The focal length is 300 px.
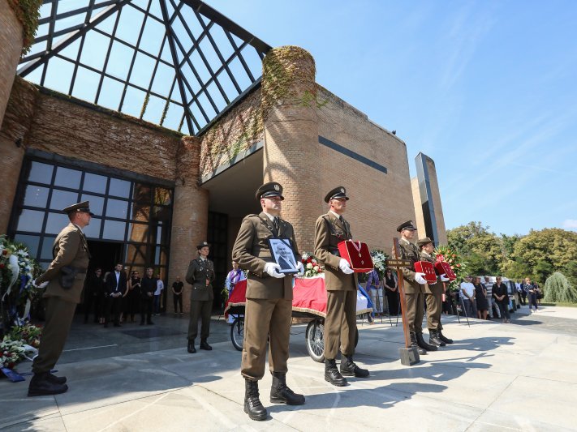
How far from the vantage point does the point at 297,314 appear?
4570 mm

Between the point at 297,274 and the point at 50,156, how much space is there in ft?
42.5

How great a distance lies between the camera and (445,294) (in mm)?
10253

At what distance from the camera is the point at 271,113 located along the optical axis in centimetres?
1083

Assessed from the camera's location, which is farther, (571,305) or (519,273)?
(519,273)

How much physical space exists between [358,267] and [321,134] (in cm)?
961

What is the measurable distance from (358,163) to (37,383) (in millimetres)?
12565

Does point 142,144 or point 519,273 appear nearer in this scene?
point 142,144

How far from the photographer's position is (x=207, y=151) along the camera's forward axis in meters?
14.5

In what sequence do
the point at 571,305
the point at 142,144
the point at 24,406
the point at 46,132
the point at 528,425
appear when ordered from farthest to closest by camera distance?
the point at 571,305
the point at 142,144
the point at 46,132
the point at 24,406
the point at 528,425

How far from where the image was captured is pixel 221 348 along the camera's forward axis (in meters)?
5.43

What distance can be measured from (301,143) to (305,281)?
668 cm

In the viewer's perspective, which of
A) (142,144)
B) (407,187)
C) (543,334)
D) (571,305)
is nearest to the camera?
(543,334)

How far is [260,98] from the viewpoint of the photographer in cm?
1176

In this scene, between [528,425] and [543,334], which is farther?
[543,334]

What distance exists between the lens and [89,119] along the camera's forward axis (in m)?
12.6

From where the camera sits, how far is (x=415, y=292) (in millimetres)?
4663

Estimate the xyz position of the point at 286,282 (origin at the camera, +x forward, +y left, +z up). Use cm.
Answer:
(275, 2, -61)

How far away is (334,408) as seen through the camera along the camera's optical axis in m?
2.46

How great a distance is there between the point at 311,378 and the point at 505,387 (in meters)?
1.92

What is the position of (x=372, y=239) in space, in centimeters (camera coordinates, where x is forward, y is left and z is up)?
(1302, -368, -103)

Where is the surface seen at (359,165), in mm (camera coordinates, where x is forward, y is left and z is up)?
(13544, -3265, 2302)

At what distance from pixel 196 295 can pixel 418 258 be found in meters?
3.98
